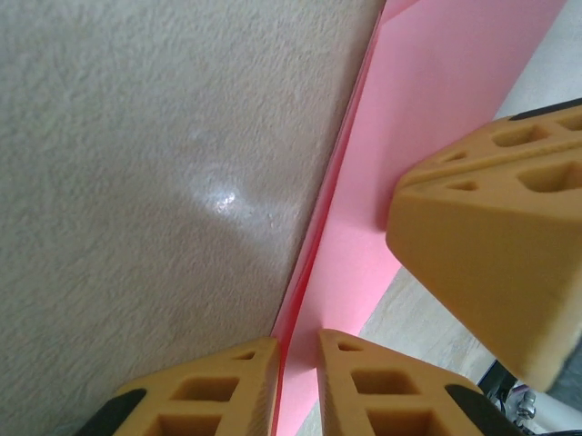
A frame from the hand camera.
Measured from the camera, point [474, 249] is 6.2 cm away.
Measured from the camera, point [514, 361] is 6.2 cm away.
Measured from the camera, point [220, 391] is 7.2 cm away.
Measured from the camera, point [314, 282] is 8.6 cm away.
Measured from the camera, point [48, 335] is 5.4 cm away.
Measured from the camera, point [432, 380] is 6.4 cm away.
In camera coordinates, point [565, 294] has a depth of 5.3 cm.
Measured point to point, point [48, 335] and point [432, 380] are 6.5 cm apart.
